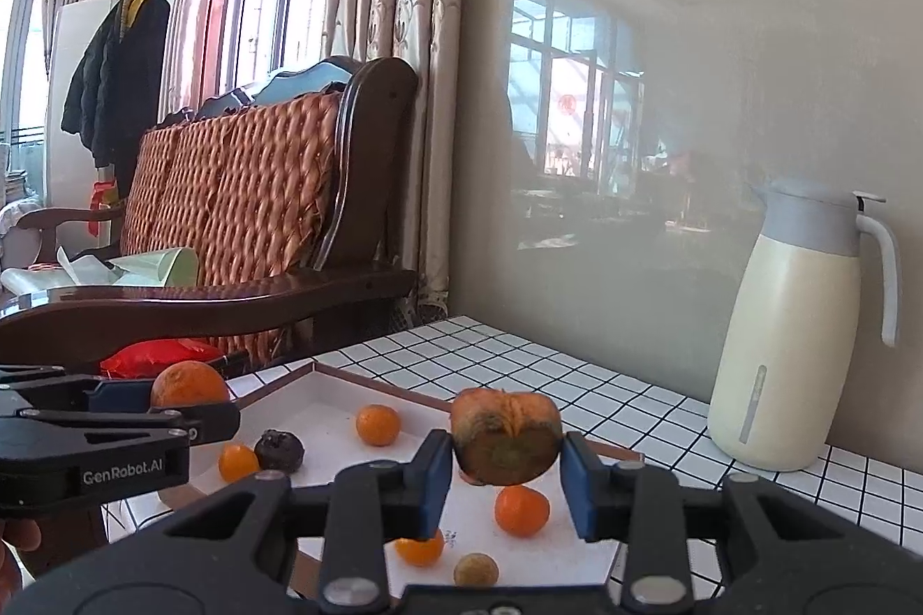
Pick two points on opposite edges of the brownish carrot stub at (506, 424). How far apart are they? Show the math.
Real span ≈ 2.6 cm
Opposite edges: (506, 392), (506, 485)
Span in pixels = 485 - 392 = 93 px
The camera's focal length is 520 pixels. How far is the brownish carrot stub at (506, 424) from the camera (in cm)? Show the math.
Distance = focal length * real span / span in pixels = 520 * 2.6 / 93 = 14.5 cm
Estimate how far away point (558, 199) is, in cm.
71.5
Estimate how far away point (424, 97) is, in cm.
76.5
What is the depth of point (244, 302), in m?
0.586
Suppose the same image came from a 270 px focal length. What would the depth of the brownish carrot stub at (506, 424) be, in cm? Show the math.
Distance = focal length * real span / span in pixels = 270 * 2.6 / 93 = 7.5 cm
